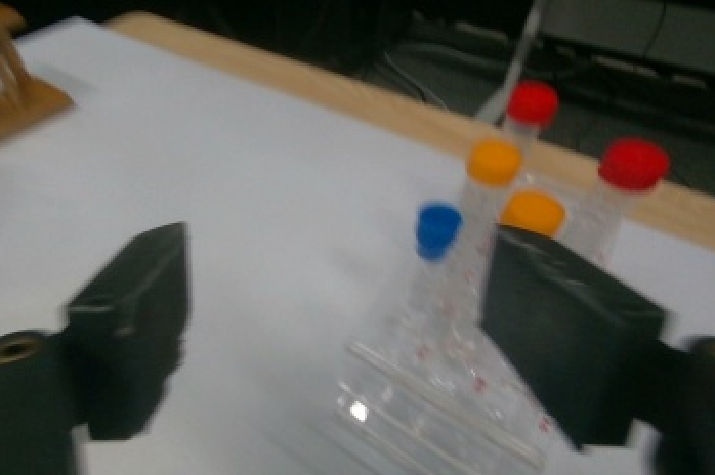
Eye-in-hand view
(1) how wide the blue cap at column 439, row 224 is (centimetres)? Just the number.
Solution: 1.2
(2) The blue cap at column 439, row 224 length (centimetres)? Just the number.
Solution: 2.3
